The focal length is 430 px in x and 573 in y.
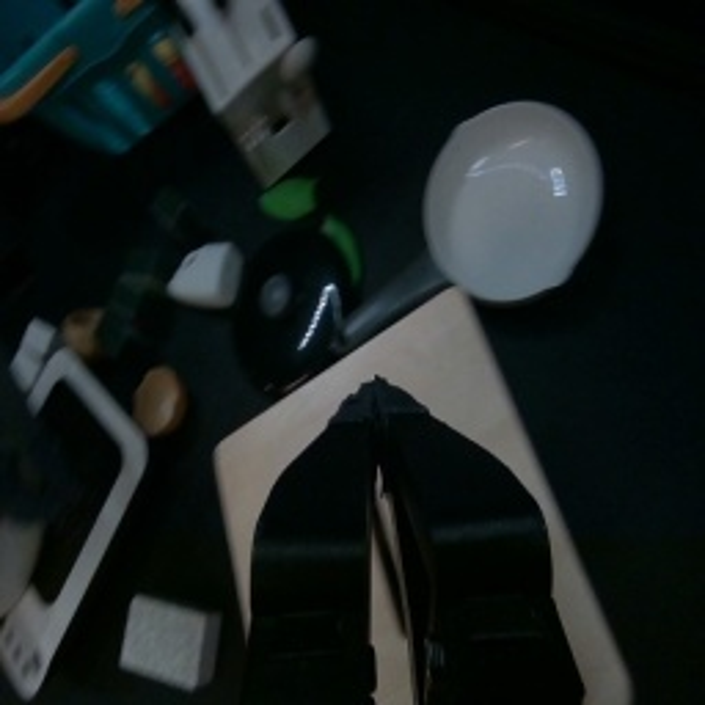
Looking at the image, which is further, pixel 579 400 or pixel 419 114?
pixel 419 114

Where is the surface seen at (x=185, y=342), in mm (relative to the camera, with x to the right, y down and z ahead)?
(-162, -8, 421)

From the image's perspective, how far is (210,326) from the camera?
16.33 inches

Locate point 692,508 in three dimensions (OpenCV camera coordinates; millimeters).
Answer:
(205, 70, 258)

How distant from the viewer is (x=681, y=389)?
0.28 metres

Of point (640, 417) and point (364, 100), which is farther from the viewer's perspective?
point (364, 100)

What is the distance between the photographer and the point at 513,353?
315 mm

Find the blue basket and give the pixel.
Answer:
[111, 83]

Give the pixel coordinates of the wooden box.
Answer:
(477, 395)

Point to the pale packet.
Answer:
(271, 106)

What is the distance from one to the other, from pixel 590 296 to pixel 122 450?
0.38m

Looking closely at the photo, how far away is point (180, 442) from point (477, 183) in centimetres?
30.9

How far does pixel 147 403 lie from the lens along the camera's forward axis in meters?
0.39

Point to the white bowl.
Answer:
[516,194]

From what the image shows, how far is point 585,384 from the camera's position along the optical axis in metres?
0.29

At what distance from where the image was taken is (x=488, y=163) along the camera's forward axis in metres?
0.34

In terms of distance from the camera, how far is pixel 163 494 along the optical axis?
0.39 metres

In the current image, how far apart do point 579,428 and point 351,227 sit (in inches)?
8.54

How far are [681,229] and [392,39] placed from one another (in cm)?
28.3

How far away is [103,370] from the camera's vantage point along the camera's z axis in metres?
0.43
